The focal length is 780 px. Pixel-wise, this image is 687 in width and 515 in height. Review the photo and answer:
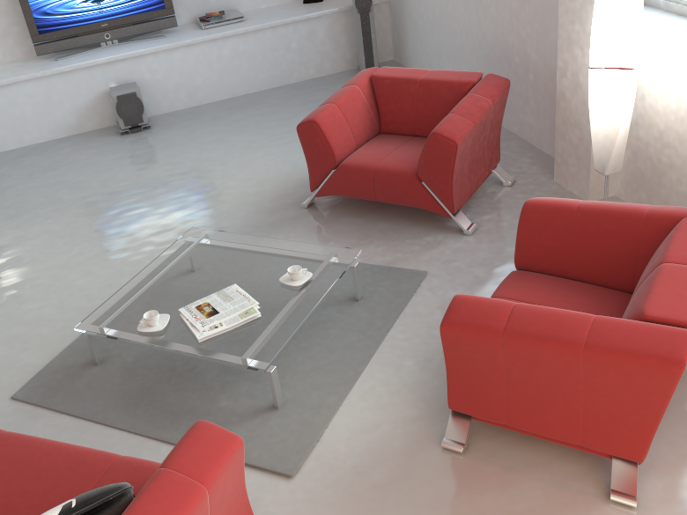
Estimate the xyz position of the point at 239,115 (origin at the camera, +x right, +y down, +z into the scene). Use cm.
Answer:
(-98, -133, 732)

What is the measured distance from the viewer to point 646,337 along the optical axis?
2.77 metres

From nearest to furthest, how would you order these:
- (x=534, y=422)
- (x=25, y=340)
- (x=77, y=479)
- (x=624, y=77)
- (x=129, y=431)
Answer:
(x=77, y=479), (x=534, y=422), (x=129, y=431), (x=624, y=77), (x=25, y=340)

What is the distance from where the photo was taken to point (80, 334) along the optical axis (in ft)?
14.7

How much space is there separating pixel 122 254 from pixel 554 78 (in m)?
3.20

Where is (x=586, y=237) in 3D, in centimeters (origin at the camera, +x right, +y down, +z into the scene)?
(112, -9, 365)

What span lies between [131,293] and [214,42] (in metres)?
3.95

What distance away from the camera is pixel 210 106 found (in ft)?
25.0

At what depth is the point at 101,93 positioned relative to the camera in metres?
7.35

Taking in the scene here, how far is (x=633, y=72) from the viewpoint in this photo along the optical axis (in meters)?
4.13

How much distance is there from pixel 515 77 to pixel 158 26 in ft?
11.9

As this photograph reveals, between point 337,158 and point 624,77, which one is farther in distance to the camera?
point 337,158

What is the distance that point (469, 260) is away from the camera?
4686mm

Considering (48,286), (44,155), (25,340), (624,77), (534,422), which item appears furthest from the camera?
(44,155)

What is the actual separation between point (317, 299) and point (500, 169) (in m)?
2.10

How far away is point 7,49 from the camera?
745cm

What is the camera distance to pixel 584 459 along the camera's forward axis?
128 inches

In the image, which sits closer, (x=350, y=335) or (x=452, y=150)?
(x=350, y=335)

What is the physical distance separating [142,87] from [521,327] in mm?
5511

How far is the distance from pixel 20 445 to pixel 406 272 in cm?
235

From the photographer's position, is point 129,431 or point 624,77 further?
point 624,77

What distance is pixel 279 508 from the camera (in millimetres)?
3213

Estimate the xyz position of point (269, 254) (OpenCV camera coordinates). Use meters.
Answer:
(-0.42, -0.01, 4.43)
